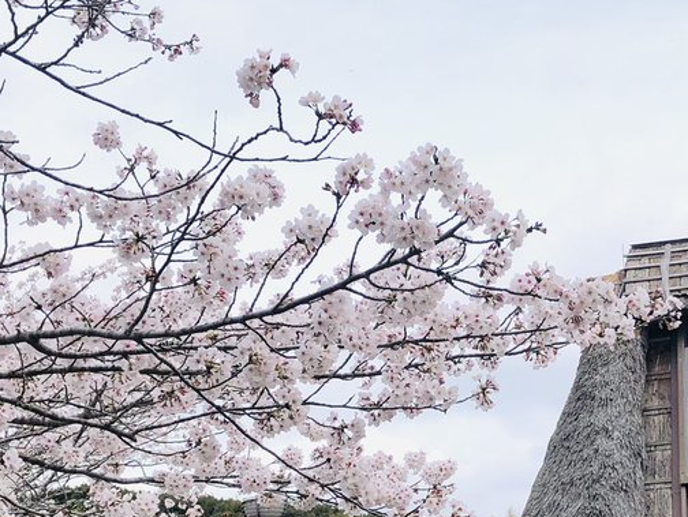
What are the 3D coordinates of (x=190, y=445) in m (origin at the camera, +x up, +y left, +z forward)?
(-0.92, 0.74, 5.32)

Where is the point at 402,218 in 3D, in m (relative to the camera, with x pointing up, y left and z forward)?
(0.14, -0.21, 3.86)

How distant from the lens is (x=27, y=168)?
3491 mm

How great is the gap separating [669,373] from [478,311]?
636 centimetres

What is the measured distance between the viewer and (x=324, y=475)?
5.60 m

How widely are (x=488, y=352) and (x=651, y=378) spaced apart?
21.0 ft

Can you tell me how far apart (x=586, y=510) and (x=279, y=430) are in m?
5.31

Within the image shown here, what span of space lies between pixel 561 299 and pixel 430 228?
116cm

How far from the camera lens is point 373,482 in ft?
18.4

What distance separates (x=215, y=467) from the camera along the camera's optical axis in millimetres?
6215

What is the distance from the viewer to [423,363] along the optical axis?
4791 millimetres

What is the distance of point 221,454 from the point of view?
244 inches

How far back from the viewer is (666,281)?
35.3 feet

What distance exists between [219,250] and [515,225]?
4.05ft

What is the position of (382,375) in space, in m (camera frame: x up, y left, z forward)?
(-0.52, -0.17, 4.74)

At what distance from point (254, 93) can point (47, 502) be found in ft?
13.9

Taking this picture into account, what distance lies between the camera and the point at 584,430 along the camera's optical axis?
10057mm

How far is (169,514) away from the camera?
1011cm
